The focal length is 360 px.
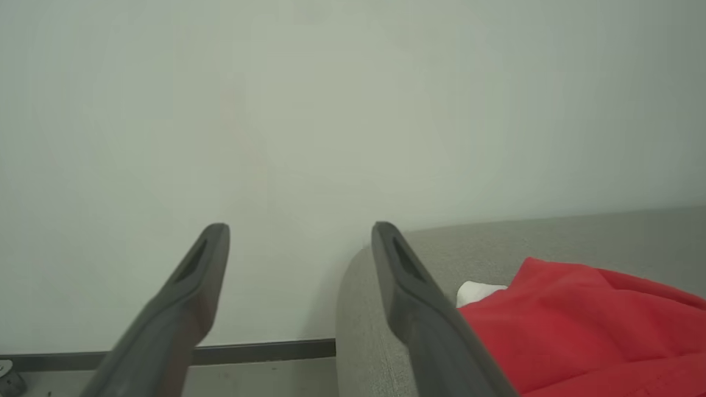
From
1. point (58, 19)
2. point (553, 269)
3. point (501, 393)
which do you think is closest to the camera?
point (501, 393)

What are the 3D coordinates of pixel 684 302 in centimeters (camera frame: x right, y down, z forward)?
(22.5, 7.1, 25.3)

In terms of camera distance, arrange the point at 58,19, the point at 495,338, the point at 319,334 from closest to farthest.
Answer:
the point at 495,338 < the point at 58,19 < the point at 319,334

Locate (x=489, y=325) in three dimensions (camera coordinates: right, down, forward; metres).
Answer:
(0.107, 0.099, 0.287)

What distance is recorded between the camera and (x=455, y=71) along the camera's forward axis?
51.1 cm

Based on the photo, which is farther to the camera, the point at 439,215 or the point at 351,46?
the point at 439,215

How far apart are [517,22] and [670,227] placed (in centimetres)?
32.6

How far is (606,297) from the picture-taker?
0.848 ft

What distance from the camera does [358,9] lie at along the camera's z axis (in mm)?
467

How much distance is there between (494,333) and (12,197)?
0.720 meters

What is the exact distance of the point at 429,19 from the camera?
1.573 ft

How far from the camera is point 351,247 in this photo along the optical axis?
62.3 cm

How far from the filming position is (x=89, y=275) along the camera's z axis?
604 mm

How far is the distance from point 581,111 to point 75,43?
0.702 metres

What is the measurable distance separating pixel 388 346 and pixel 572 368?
0.169 meters

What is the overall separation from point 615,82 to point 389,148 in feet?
1.050

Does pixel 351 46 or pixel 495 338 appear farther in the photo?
pixel 351 46

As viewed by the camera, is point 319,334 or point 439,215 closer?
point 439,215

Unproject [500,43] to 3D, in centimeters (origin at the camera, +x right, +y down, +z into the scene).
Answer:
(19.1, -20.1, 50.0)

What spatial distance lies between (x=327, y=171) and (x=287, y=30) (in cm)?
20.0

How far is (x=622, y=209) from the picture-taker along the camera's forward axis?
62.8 cm

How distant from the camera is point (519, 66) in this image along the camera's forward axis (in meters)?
0.516

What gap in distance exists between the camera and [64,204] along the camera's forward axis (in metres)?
0.542
